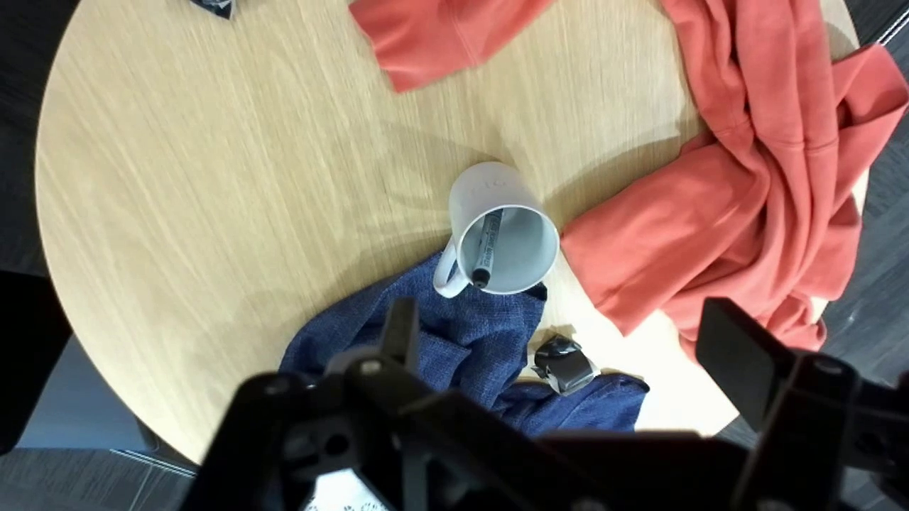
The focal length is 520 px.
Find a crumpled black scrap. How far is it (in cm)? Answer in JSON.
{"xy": [567, 365], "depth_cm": 61.9}
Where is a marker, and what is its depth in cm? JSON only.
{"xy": [488, 245], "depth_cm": 46.7}
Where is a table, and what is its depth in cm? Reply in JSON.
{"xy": [177, 177], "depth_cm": 50.8}
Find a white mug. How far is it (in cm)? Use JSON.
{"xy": [488, 187], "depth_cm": 46.0}
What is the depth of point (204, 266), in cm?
55.8
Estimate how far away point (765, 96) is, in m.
0.458
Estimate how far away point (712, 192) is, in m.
0.506
